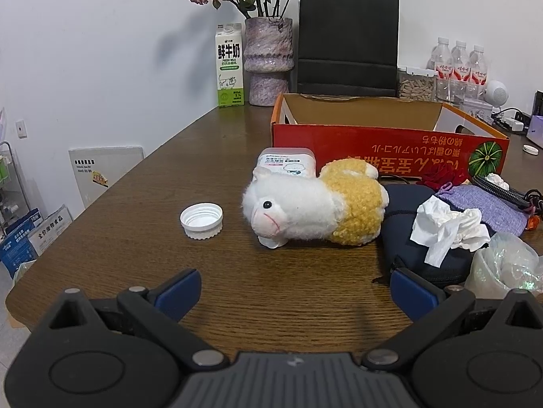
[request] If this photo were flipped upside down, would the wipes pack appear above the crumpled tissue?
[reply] no
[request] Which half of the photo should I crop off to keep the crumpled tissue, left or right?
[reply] left
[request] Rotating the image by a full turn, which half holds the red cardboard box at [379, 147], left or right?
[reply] right
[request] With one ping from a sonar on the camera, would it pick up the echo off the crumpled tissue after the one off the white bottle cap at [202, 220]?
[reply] no
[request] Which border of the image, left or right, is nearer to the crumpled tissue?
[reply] right
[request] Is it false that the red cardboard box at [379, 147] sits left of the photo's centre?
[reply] yes
